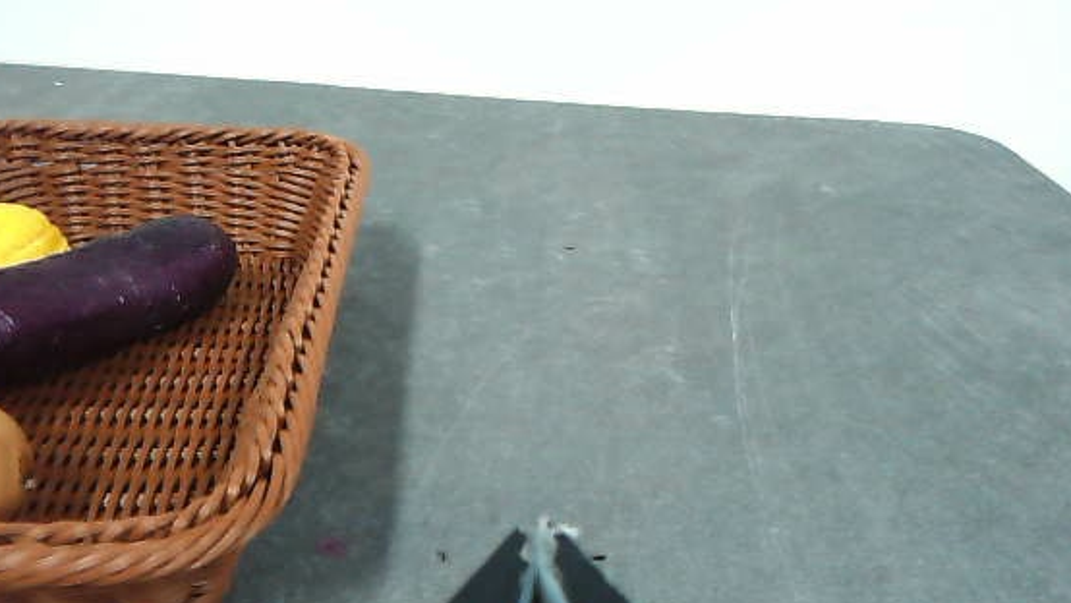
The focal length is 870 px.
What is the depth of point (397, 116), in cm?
65.4
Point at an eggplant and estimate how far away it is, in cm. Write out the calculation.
Position in the image: (31, 319)
Endpoints: (57, 253), (90, 358)
Apparent size = √((90 - 57)² + (358 - 253)²) = 110 px
True size ≈ 3.9 cm
Depth = focal length · true size / apparent size = 870 · 3.9 / 110 = 30.8 cm
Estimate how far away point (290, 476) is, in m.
0.232
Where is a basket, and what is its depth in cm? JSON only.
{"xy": [169, 441], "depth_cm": 30.9}
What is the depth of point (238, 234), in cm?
42.6
